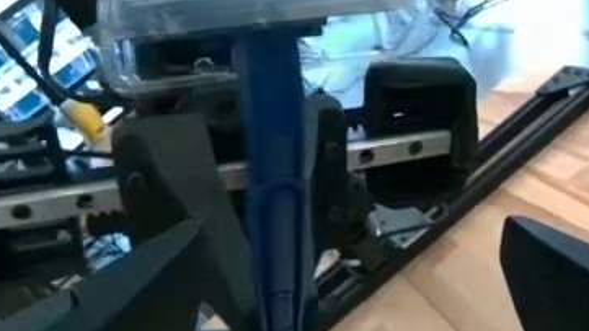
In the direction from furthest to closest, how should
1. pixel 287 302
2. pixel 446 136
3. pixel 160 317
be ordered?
pixel 446 136 > pixel 287 302 > pixel 160 317

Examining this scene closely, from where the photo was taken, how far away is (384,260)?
64.5 centimetres

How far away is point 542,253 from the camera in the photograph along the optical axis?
90 mm

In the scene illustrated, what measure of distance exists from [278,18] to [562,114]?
25.55 inches

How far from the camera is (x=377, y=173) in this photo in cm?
21.9

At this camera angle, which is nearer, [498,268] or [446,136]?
[446,136]

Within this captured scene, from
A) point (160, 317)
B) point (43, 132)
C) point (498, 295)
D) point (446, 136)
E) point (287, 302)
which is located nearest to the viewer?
point (160, 317)

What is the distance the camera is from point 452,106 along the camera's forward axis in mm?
203

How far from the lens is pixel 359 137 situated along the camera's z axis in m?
0.205

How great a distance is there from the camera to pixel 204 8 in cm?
10.9

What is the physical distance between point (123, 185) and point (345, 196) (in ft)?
0.243

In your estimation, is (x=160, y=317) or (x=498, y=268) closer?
(x=160, y=317)

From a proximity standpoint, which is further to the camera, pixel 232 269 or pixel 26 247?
pixel 26 247

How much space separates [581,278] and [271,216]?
2.59 inches

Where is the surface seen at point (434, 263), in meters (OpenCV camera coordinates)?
(0.164, 0.114, 0.616)

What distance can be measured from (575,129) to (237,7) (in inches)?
25.69

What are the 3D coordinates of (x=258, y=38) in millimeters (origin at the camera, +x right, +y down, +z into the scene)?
(-7, -27, 113)

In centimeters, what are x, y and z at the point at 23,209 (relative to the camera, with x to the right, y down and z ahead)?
(-8.8, 1.4, 17.6)

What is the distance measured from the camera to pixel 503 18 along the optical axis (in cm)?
310.2

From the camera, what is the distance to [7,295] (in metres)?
0.180

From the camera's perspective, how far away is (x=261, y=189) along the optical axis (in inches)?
4.80

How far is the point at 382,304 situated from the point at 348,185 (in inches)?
18.29
